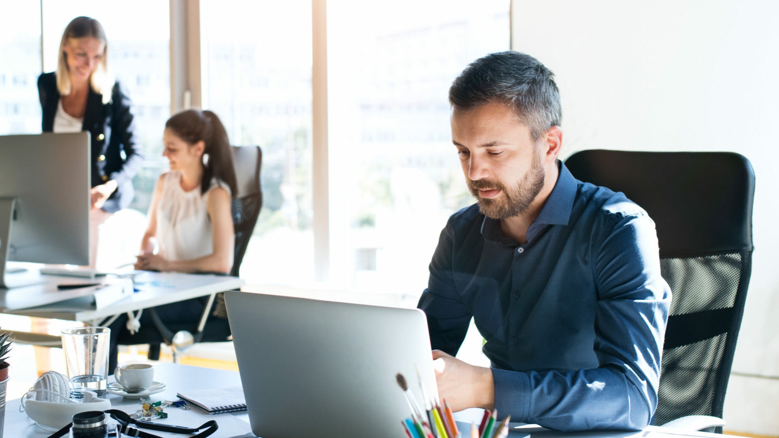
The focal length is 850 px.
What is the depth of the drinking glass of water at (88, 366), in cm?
144.2
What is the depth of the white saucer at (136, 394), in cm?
154.7
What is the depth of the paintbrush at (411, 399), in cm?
95.3
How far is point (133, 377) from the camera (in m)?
1.536
